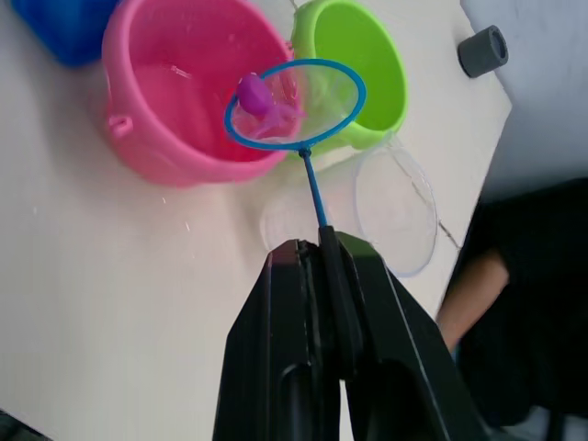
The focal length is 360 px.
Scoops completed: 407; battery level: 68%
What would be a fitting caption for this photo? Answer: A gripper holds a small net with a purple toy over colorful buckets.
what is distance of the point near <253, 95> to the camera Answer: In camera coordinates, the point near <253, 95> has a depth of 18.2 centimetres.
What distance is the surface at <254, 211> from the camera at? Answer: The surface at <254, 211> is at a depth of 28.8 centimetres.
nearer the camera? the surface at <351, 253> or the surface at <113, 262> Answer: The nearer to the camera, of the surface at <351, 253> and the surface at <113, 262>, is the surface at <351, 253>.
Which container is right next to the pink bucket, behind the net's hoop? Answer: A green bucket is right next to the pink one.
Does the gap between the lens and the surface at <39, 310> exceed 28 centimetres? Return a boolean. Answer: False
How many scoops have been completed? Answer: 407 scoops have been completed.
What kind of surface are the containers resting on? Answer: They are resting on a plain, pale, flat surface.
